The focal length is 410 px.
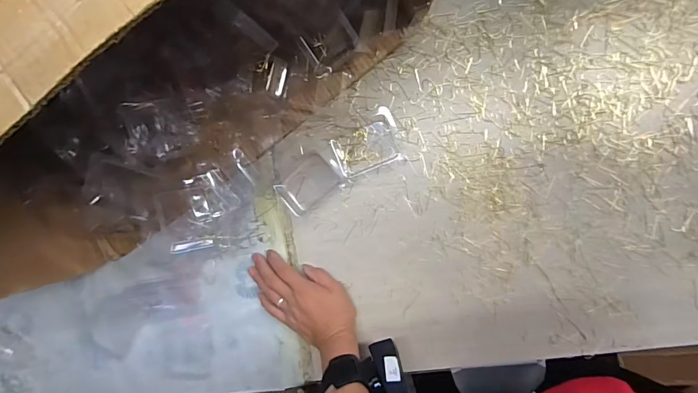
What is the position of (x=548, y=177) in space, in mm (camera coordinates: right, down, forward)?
(249, -24, 511)

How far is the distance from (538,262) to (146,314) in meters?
0.534

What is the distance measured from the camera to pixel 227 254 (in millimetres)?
567

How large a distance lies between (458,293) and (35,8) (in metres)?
0.492

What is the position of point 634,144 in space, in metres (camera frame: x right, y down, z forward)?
(0.347, -0.064, 0.496)

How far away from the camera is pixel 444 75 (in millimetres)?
525

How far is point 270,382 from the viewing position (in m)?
0.569

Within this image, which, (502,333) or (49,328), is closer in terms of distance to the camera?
(502,333)

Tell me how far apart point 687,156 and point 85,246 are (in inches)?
31.05

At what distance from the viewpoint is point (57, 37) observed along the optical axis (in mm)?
214

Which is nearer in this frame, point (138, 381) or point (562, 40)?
point (562, 40)

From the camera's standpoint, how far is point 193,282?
0.569 metres

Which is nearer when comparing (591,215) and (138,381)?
(591,215)

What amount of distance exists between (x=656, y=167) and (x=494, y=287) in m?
0.241

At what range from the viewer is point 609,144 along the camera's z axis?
19.67 inches

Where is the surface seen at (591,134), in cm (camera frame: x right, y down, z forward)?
(29.8, -7.6, 50.3)

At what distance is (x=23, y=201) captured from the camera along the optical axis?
0.508 m

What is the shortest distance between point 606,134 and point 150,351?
67.2 cm

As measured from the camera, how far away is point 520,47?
1.686ft

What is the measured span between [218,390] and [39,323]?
0.955 feet

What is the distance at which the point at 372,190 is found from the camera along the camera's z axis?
542 mm
